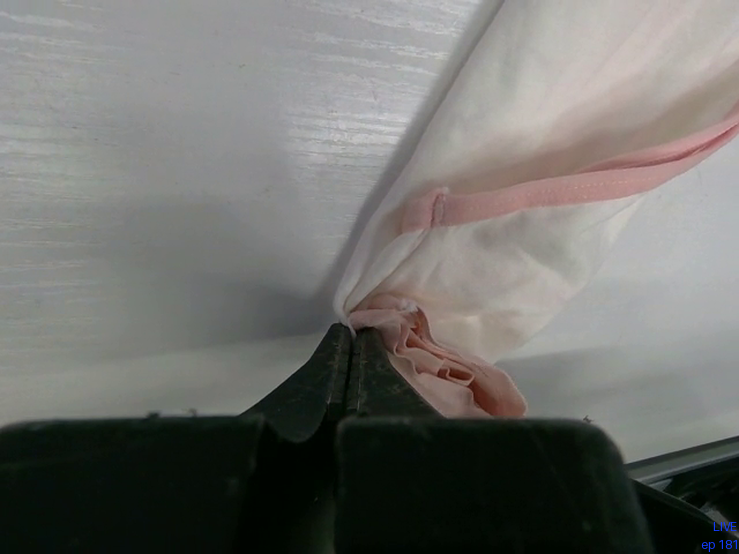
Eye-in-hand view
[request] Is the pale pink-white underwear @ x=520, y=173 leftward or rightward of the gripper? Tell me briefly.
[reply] Hmm, right.
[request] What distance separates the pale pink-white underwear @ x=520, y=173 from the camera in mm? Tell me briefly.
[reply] Depth: 133 millimeters.
